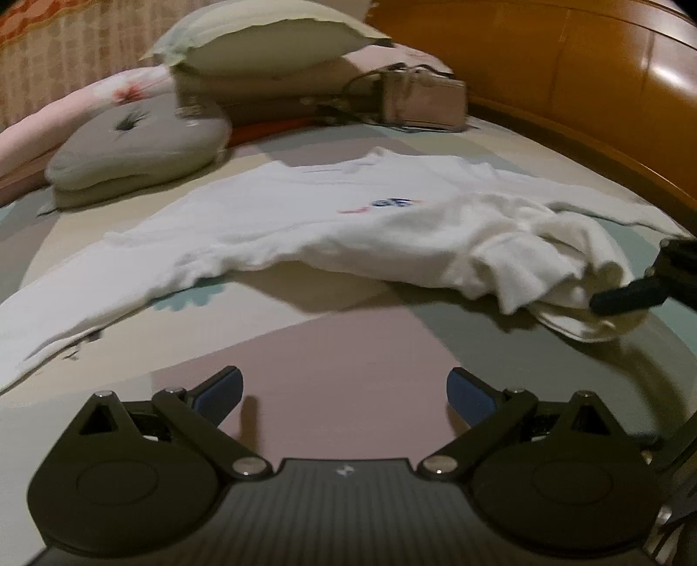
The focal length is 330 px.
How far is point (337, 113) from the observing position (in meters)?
0.592

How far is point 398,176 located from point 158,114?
1.359ft

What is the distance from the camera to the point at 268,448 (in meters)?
0.139

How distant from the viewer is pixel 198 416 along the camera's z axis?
0.082 metres

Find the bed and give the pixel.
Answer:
(349, 348)

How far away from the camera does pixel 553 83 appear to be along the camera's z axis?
1.969 ft

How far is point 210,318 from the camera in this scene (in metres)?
0.204

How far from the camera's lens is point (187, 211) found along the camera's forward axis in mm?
306

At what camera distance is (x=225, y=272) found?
23.6 cm

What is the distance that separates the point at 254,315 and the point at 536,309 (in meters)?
0.194

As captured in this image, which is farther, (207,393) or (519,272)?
(519,272)

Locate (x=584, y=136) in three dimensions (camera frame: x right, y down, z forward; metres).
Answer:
(0.592, -0.391, 0.572)

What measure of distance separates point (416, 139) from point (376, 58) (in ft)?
1.090

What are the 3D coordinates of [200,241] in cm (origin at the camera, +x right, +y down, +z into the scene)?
(-12.4, -4.4, 25.7)

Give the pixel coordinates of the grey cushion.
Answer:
(135, 148)

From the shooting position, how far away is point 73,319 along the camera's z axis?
0.588 ft

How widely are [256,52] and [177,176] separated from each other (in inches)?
10.99

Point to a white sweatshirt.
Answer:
(331, 218)

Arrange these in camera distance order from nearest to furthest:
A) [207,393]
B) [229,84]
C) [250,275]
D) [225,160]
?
[207,393], [250,275], [225,160], [229,84]

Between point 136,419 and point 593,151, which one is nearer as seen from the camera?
point 136,419
